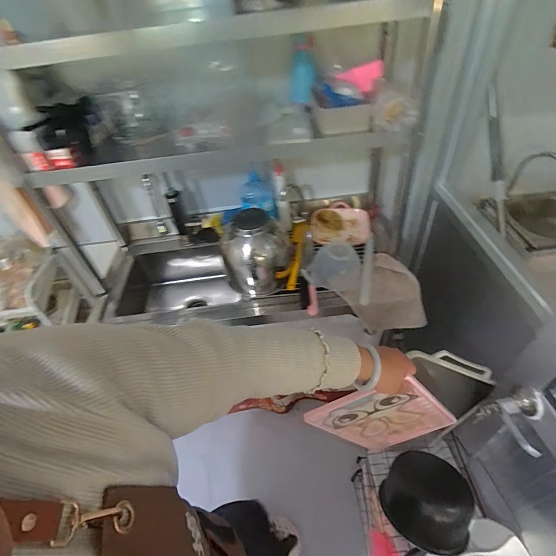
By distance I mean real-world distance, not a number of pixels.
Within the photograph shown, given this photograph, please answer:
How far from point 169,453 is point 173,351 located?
108 millimetres

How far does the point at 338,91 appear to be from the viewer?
77.3 cm

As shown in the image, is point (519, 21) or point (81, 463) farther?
point (519, 21)

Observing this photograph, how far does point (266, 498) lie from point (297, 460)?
0.176 metres

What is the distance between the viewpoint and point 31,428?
21.9cm

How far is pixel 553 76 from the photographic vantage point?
945 millimetres

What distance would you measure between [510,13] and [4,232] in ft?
5.471

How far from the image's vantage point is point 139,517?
10.55 inches

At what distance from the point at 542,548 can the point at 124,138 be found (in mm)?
1355

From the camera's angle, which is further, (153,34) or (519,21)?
(519,21)

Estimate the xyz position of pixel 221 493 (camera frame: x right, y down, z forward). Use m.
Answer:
(-0.217, 0.829, 1.260)

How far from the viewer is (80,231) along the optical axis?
1.241 m

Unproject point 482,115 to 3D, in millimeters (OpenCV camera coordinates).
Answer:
(602, -479, 964)

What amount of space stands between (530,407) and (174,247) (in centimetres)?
109.5

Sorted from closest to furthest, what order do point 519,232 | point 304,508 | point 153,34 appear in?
point 153,34 < point 519,232 < point 304,508

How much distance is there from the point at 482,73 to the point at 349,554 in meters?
1.498

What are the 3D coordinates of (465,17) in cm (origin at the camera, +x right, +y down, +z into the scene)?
(47.1, -65.3, 82.1)

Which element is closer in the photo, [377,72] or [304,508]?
[377,72]

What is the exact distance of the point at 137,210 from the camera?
3.883 feet

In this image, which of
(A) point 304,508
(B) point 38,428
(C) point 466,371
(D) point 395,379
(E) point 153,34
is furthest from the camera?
(A) point 304,508

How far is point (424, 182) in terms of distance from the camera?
1133 mm

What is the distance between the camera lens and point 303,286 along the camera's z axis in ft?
3.175

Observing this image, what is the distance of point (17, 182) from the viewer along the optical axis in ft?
2.674
